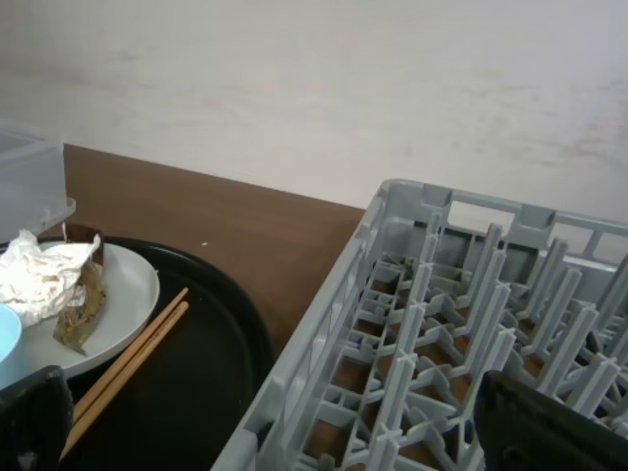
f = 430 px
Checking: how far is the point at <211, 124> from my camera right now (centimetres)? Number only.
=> 66.5
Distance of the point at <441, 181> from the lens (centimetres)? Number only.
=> 60.2
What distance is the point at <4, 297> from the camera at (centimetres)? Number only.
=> 32.7
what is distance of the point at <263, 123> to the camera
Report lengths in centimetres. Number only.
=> 63.9
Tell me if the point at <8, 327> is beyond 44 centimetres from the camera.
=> no
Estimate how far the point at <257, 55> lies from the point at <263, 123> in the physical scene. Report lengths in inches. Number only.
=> 3.8
